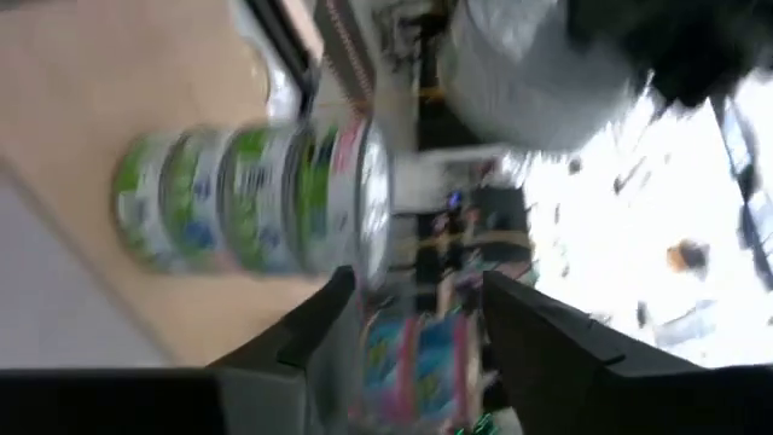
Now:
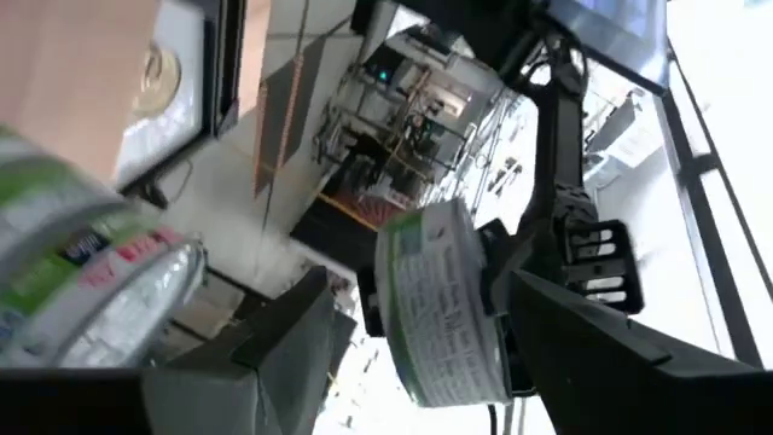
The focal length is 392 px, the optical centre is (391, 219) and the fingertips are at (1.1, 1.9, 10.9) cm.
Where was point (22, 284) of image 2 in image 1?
[304, 191]
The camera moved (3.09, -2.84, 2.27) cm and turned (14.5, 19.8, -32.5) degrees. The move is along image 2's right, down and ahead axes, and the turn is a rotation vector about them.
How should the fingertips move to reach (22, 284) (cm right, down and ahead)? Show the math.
In image 1: (304, 191)
Lens distortion: small
Corrected for the turn = (304, 191) rotated by (-14.5, -19.8, 32.5) degrees = (156, 199)
Parallax in x = 156 - 22 = 134 px
Pixels from centre = 156 - 391 = -235 px
Depth = (focal length × move right - pixels from centre × move ahead) / parallax = (392 × 3.09 - (-235) × 2.27) / 134 = (1211.28 - (-533.45)) / 134 = 1744.73 / 134 = 13.0 cm
Right of the camera ≈ -12.4 cm
Down from the camera ≈ 2.2 cm
From the fingertips = (right, down, depth) - fingertips = (-12.4, 2.2, 13.0) - (1.1, 1.9, 10.9) = (-13.5, 0.3, 2.1) cm
Between the fingers? no
